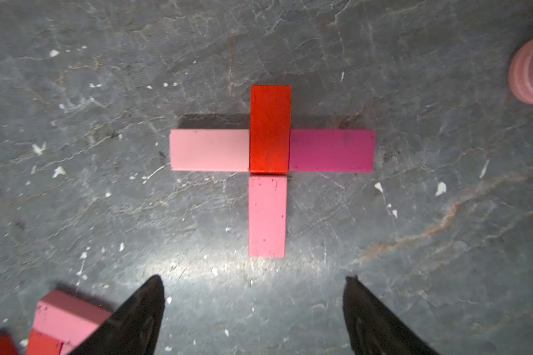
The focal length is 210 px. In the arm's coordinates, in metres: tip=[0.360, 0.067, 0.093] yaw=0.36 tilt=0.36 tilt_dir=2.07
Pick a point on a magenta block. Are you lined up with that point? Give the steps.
Magenta block: at (333, 151)
Spot straight below the gripper: (262, 225)
Error right in the image ≈ 0.051 m
Error up in the image ≈ 0.053 m
Image right, in the arm's axes = (cos(yaw), sin(yaw)) = (cos(0.36), sin(0.36)) = (0.936, 0.352)
Image up, in the arm's axes = (-sin(yaw), cos(yaw)) = (-0.352, 0.936)
Move = error right × image right + error up × image up = 0.051 × (0.936, 0.352) + 0.053 × (-0.352, 0.936) = (0.029, 0.068) m
Goal = tip + move = (0.360, 0.067) + (0.029, 0.068) = (0.389, 0.135) m
Distance to move = √(0.029² + 0.068²) = 0.074 m
Lined up (within 0.02 m)? 0.074 ≥ 0.02, so no
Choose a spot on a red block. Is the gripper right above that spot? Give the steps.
Red block: at (270, 130)
Spot straight below the gripper: (262, 225)
Error right in the image ≈ 0.005 m
Error up in the image ≈ 0.067 m
Image right, in the arm's axes = (cos(yaw), sin(yaw)) = (cos(0.36), sin(0.36)) = (0.936, 0.352)
Image up, in the arm's axes = (-sin(yaw), cos(yaw)) = (-0.352, 0.936)
Move = error right × image right + error up × image up = 0.005 × (0.936, 0.352) + 0.067 × (-0.352, 0.936) = (-0.019, 0.064) m
Goal = tip + move = (0.360, 0.067) + (-0.019, 0.064) = (0.341, 0.131) m
Distance to move = √((-0.019)² + 0.064²) = 0.067 m
Lined up (within 0.02 m)? 0.067 ≥ 0.02, so no
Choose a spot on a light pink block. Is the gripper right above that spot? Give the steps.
Light pink block: at (209, 151)
Spot straight below the gripper: (262, 225)
Error right in the image ≈ -0.040 m
Error up in the image ≈ 0.052 m
Image right, in the arm's axes = (cos(yaw), sin(yaw)) = (cos(0.36), sin(0.36)) = (0.936, 0.352)
Image up, in the arm's axes = (-sin(yaw), cos(yaw)) = (-0.352, 0.936)
Move = error right × image right + error up × image up = -0.040 × (0.936, 0.352) + 0.052 × (-0.352, 0.936) = (-0.056, 0.035) m
Goal = tip + move = (0.360, 0.067) + (-0.056, 0.035) = (0.304, 0.102) m
Distance to move = √((-0.056)² + 0.035²) = 0.066 m
Lined up (within 0.02 m)? 0.066 ≥ 0.02, so no
